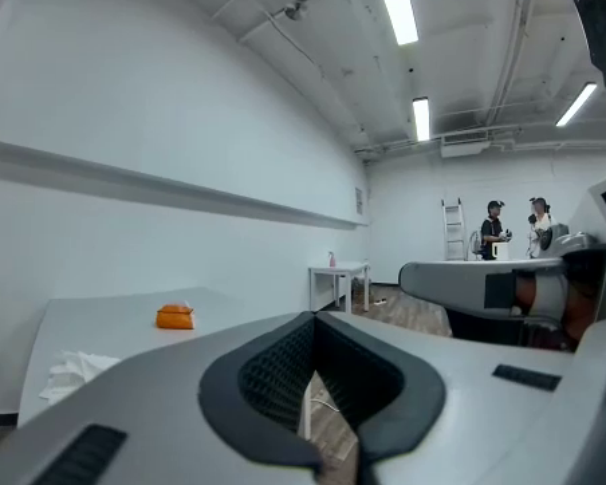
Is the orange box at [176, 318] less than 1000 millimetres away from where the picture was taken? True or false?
true

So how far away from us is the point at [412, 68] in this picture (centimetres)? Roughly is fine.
182 centimetres

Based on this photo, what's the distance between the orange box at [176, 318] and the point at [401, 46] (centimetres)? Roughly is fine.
313 centimetres

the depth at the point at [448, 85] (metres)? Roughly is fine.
1.95 metres

